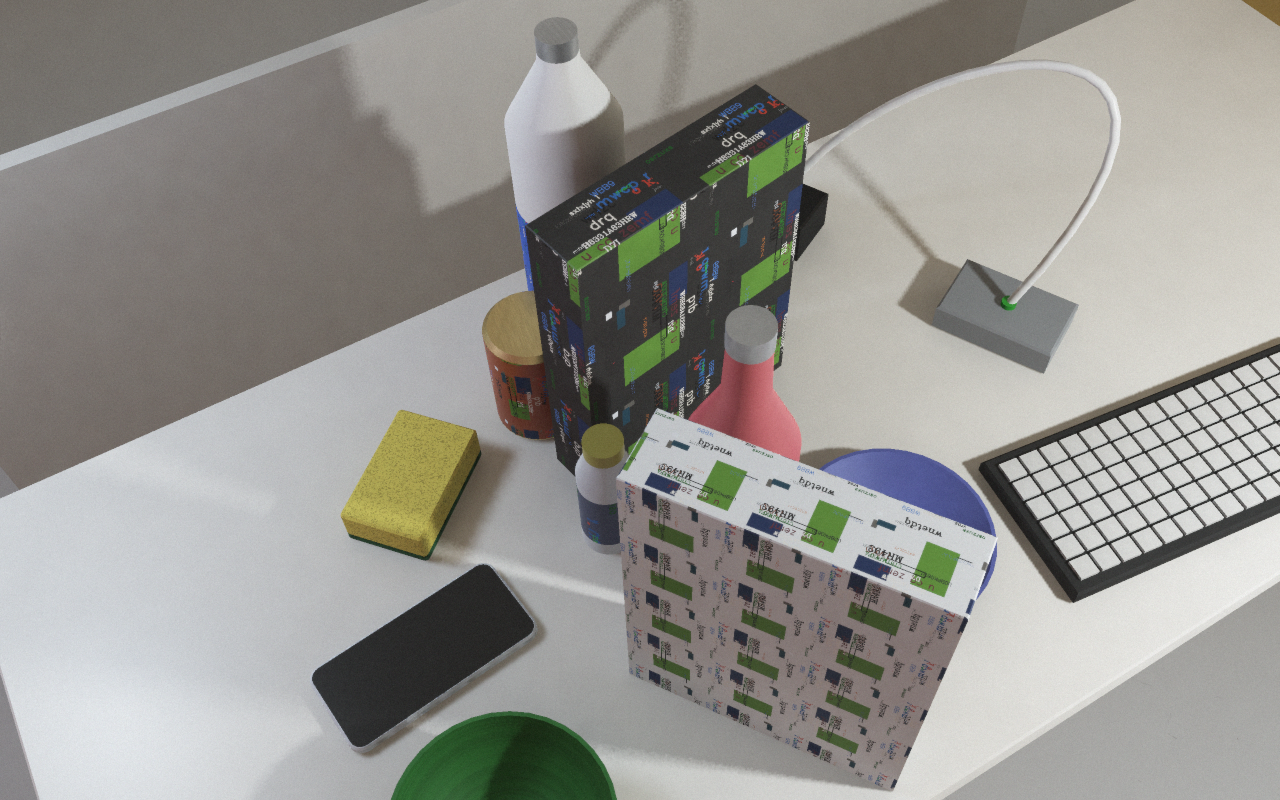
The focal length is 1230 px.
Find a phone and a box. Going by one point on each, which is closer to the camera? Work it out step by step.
Phone: at (422, 657), depth: about 89.7 cm
Box: at (790, 594), depth: about 68.9 cm
Depths: 68.9 < 89.7
Closer to the camera: box
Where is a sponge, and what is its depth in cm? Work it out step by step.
Position in the image: (412, 485)
Edges: (379, 546), (442, 421)
Apparent size = sqrt((442 - 379)^2 + (546 - 421)^2) = 140 px
Physical size: about 11.2 cm
Distance from the camera = focal length * physical size / apparent size = 1230 * 11.2 / 140 = 98.4 cm
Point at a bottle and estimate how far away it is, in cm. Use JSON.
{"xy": [600, 486], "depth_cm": 87.8}
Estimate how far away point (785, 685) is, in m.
0.79
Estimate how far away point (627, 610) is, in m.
0.81
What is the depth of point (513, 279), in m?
1.12
